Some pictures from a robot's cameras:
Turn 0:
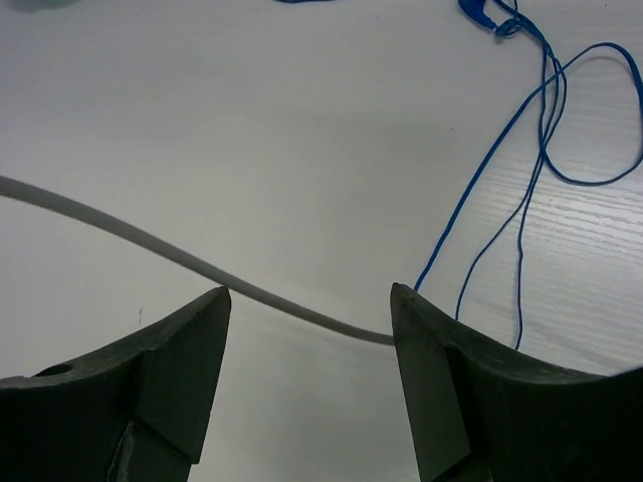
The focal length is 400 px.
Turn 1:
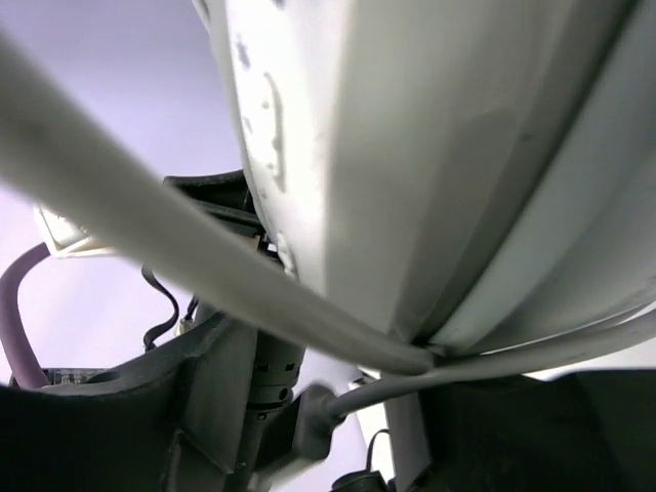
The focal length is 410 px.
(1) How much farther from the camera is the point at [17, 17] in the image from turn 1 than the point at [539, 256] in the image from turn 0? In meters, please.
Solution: 0.417 m
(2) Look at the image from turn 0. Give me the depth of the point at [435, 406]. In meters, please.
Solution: 0.091 m
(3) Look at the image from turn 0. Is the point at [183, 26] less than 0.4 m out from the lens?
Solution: yes
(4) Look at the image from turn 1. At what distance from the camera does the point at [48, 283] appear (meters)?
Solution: 0.600 m
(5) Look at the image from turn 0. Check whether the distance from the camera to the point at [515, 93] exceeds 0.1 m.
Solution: yes
